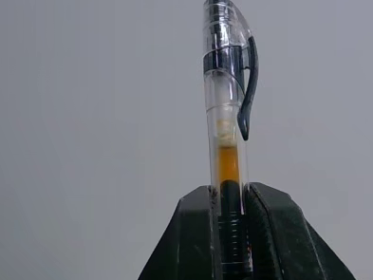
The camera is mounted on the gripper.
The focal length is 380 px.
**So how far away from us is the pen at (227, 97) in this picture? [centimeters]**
11.1

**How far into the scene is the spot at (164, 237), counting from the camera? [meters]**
0.073

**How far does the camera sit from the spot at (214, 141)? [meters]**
0.104

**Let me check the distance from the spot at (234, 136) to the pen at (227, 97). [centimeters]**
1.3

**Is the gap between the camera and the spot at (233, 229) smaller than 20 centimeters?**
Yes

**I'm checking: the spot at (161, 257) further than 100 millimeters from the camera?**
No

